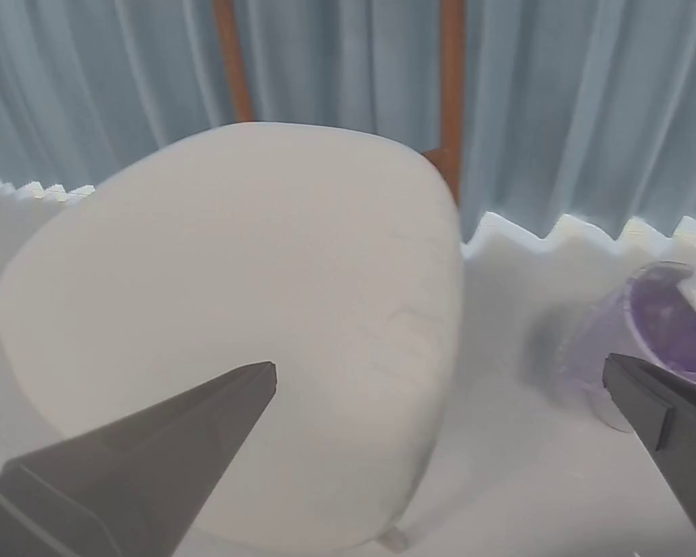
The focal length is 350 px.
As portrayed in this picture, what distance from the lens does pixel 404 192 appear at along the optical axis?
32.1 centimetres

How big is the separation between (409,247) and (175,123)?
740 millimetres

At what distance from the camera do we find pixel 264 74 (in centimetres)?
60.3

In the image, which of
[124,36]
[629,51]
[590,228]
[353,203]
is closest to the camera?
[353,203]

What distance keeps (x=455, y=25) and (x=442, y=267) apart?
9.83 inches

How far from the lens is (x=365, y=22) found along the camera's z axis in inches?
19.51

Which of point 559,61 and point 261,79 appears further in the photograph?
point 261,79

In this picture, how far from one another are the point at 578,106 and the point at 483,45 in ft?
0.759

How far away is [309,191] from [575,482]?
60.3cm

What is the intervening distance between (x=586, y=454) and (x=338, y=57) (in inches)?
32.96

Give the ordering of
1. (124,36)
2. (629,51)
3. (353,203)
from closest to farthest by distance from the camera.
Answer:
1. (353,203)
2. (629,51)
3. (124,36)

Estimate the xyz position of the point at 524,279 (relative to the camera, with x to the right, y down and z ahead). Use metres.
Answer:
(0.405, 0.015, 0.757)

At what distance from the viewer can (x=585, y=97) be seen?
487 mm

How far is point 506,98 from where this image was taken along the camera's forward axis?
0.618 meters

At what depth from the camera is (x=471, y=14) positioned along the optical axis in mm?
446

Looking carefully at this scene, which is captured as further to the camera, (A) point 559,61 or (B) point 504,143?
(B) point 504,143

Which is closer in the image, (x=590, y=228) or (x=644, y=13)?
(x=644, y=13)

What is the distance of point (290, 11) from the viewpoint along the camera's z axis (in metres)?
0.507

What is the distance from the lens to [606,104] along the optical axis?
554mm

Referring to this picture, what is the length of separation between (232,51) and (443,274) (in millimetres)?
396

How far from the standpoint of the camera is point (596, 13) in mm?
368

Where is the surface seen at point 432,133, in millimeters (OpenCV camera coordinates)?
(181, -320, 718)

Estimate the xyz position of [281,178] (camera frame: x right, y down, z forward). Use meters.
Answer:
(-0.069, -0.098, 0.348)
